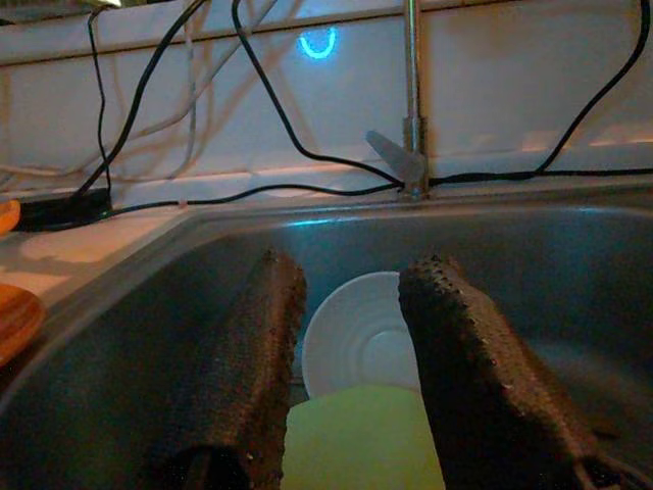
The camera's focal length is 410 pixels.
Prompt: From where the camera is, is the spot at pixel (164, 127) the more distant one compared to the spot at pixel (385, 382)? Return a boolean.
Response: True

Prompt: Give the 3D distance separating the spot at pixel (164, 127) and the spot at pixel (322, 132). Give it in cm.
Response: 20.6 centimetres

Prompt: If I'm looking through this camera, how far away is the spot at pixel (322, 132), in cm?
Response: 50.7 centimetres

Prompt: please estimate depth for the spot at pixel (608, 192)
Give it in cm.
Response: 42.0 centimetres

